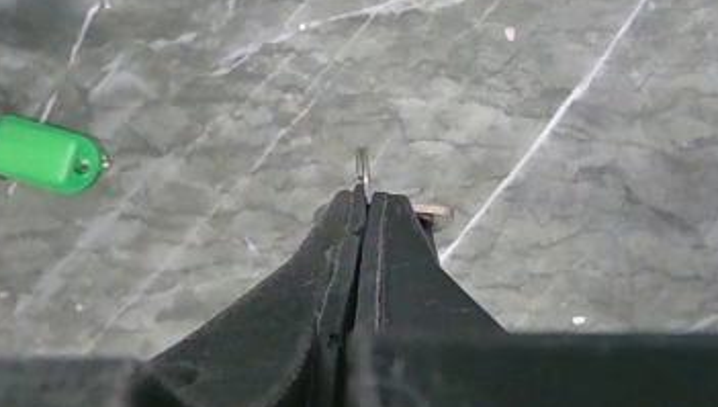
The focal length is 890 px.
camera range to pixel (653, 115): 12 in.
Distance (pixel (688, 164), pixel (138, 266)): 8 in.
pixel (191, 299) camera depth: 13 in.
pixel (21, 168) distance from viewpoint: 13 in.
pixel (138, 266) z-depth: 13 in.
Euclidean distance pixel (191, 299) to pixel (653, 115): 7 in.
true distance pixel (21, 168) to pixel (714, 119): 10 in.
